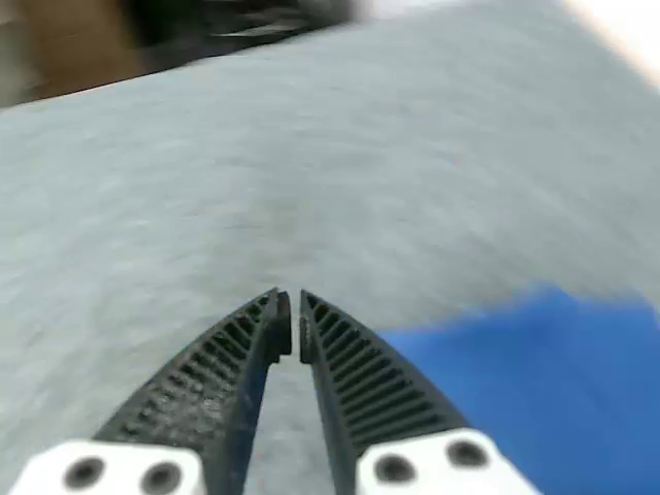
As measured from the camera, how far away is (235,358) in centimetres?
10.9

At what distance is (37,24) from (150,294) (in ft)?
2.855

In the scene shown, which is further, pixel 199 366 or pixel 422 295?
pixel 422 295

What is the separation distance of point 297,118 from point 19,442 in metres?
0.346

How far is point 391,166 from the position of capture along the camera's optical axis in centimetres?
41.3

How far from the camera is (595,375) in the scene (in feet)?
0.931

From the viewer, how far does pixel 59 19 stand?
37.58 inches

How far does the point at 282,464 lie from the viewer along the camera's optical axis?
0.298m

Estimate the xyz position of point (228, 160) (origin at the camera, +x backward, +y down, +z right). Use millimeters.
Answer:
(-439, -75, -90)

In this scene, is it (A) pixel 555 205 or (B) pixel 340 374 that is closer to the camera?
(B) pixel 340 374

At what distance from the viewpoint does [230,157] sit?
44.1 cm

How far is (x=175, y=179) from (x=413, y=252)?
0.747 ft

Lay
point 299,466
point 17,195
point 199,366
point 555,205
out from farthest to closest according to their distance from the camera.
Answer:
1. point 17,195
2. point 555,205
3. point 299,466
4. point 199,366

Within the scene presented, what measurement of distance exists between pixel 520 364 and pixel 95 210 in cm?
37.1

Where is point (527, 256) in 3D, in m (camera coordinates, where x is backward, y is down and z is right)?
(-0.350, 0.012, 0.151)

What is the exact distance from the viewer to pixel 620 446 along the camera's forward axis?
0.262m

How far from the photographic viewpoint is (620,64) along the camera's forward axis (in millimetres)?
436

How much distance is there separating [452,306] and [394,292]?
42 mm

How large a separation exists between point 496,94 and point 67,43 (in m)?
0.945

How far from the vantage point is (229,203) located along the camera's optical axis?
0.413 m

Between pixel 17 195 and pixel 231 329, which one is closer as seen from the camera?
pixel 231 329

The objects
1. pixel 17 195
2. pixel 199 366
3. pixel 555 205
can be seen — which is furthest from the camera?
pixel 17 195

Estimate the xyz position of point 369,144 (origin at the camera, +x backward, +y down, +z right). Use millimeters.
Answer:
(-429, -88, 42)
